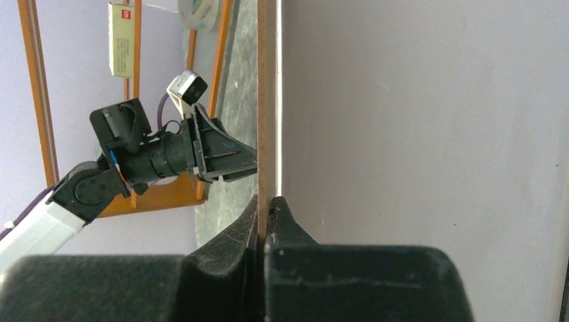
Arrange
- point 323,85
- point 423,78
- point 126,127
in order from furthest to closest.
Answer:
1. point 126,127
2. point 323,85
3. point 423,78

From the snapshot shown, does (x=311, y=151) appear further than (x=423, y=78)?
Yes

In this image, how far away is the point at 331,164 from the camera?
1.079ft

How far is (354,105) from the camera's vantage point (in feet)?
0.979

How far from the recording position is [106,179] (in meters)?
0.408

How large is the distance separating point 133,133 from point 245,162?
15.9 centimetres

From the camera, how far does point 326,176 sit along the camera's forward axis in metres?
0.337

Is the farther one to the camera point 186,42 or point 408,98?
point 186,42

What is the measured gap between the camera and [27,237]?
0.377 m

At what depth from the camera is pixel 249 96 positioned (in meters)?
0.510

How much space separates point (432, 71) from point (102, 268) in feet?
0.853

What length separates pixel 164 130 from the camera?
1.483 feet

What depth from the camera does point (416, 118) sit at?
25.4 cm

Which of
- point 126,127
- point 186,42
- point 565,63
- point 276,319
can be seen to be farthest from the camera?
point 186,42

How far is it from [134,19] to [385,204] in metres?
0.464

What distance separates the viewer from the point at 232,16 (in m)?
0.537

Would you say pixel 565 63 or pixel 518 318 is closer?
pixel 565 63

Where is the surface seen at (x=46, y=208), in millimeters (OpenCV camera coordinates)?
(-294, 58, 381)

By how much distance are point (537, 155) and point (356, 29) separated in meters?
0.180

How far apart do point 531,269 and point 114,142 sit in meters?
0.454

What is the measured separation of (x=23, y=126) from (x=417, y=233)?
0.793 m

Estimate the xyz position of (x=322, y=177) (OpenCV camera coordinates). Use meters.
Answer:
(0.041, 0.018, 0.341)

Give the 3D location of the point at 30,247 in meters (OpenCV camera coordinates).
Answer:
(-0.314, 0.107, 0.381)
